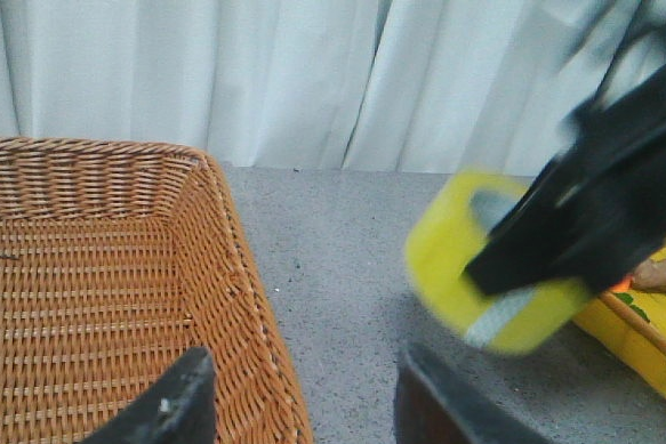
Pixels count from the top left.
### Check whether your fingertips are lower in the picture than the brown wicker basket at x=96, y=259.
Yes.

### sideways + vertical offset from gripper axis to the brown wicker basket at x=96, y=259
It's 0.153 meters to the left and 0.084 meters down.

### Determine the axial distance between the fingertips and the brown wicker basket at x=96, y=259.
Estimated 0.303 meters.

